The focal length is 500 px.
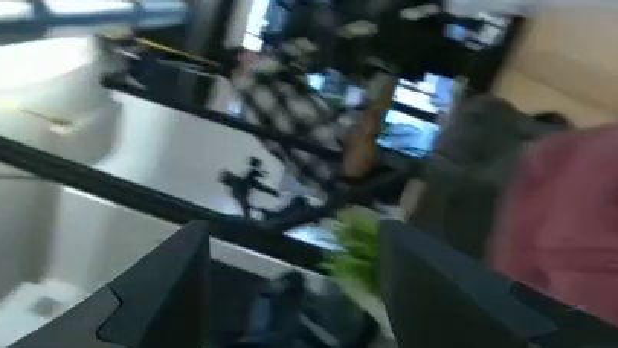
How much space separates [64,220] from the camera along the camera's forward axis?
146.86 inches

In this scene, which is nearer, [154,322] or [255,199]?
[154,322]

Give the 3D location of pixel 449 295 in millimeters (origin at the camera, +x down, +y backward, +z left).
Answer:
(18, -76, -20)

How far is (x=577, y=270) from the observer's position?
0.906 ft

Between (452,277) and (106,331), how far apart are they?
5.0cm

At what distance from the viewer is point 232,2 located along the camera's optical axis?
4081mm

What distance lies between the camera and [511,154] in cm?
46.0

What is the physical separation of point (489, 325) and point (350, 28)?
0.57 m

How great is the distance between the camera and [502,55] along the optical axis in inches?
27.22

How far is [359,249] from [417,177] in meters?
0.21

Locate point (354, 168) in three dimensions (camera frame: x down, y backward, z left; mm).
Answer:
(-21, -1872, -163)

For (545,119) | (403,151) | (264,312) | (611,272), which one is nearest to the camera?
(611,272)

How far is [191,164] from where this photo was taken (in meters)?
3.41

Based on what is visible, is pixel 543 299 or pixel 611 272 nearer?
pixel 543 299

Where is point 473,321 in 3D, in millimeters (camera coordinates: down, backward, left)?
(20, -70, -22)

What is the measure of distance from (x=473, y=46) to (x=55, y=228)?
382.2 cm

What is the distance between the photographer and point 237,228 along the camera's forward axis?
2.644ft

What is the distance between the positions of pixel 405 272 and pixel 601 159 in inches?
10.22

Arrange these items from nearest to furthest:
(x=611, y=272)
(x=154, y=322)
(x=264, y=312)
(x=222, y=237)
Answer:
(x=154, y=322) → (x=611, y=272) → (x=222, y=237) → (x=264, y=312)

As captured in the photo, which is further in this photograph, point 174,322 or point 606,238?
point 606,238

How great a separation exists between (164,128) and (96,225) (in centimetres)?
100.7

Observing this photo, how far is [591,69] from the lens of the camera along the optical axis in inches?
19.00

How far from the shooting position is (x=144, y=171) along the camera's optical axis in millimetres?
3425
